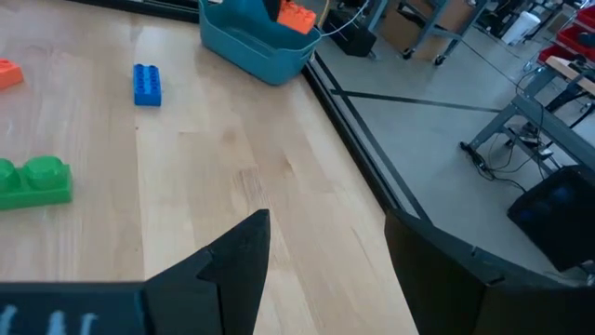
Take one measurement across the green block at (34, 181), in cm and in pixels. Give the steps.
Physical span ≈ 4.2 cm
Opposite edges: (34, 158), (36, 205)
Span in the image = √((36 − 34)² + (205 − 158)²) = 47 px
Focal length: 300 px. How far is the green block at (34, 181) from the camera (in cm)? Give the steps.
Distance from the camera = focal length × physical span / span in the image = 300 × 4.2 / 47 = 26.8 cm
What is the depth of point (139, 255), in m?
0.27
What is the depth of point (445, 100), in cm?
310.3
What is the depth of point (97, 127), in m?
0.34
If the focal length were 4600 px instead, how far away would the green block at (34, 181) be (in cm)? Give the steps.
Distance from the camera = focal length × physical span / span in the image = 4600 × 4.2 / 47 = 411.1 cm
